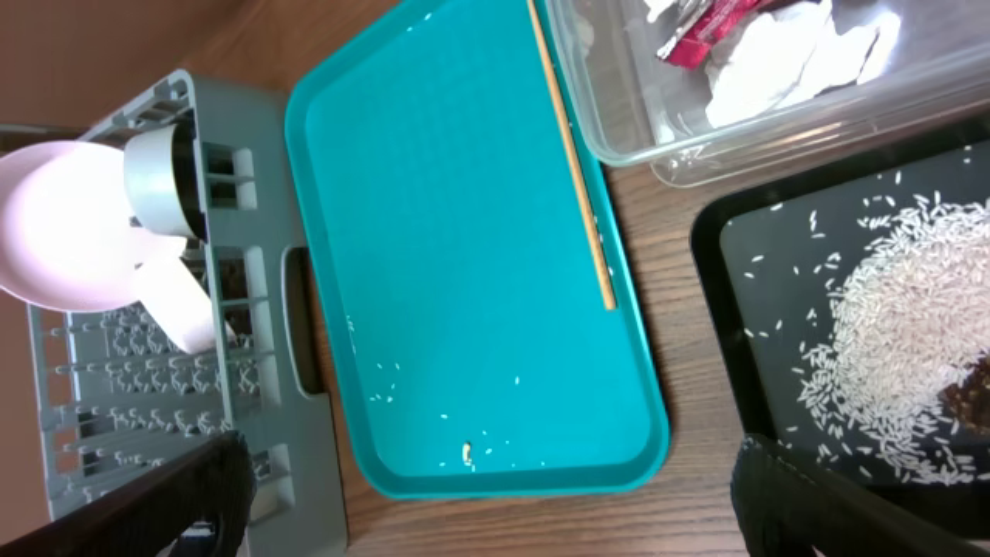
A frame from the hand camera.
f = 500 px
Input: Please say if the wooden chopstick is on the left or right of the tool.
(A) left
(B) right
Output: (B)
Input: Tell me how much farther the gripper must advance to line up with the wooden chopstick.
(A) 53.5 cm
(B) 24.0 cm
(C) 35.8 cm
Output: (B)
